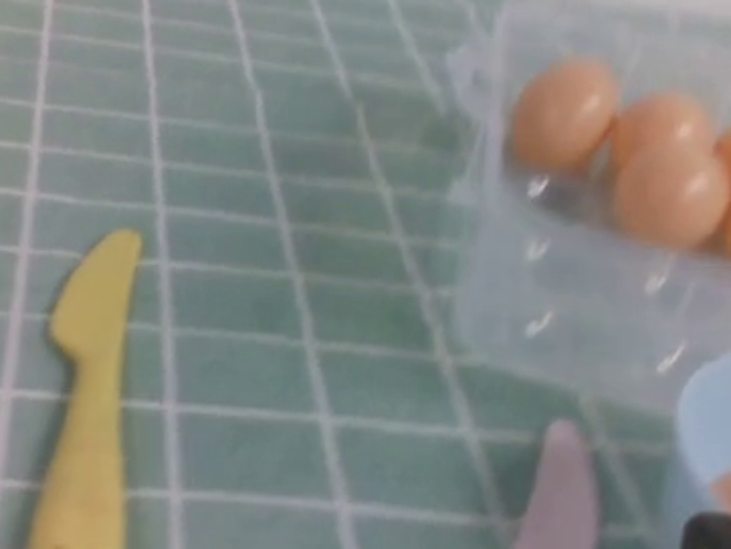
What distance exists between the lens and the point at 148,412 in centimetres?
35.0

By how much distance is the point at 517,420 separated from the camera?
389 mm

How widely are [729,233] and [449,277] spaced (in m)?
0.124

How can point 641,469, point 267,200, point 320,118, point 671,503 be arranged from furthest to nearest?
point 320,118 > point 267,200 > point 641,469 > point 671,503

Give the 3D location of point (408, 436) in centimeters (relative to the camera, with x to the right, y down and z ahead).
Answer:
(1.3, 4.9, 36.9)

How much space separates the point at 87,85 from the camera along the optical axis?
534 millimetres

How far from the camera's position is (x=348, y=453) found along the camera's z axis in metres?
0.356

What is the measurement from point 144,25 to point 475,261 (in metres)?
0.267

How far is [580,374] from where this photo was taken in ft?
1.351

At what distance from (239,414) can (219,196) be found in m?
0.136

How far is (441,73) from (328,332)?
0.259m

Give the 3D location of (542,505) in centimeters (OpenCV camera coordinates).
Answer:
(5.1, 6.7, 35.3)

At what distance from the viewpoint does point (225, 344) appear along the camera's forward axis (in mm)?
388

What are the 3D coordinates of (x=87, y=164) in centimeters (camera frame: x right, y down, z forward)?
(-10.6, -4.2, 47.1)

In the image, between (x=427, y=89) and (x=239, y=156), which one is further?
(x=427, y=89)

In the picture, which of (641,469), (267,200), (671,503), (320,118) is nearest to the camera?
(671,503)

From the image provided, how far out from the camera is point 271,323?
1.326ft

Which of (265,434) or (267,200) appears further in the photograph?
(267,200)

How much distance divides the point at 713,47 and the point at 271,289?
0.443m

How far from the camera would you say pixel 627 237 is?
1.636 feet

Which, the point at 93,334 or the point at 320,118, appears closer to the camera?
the point at 93,334

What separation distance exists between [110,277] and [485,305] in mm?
126

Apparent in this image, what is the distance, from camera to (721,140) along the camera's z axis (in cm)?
53.7
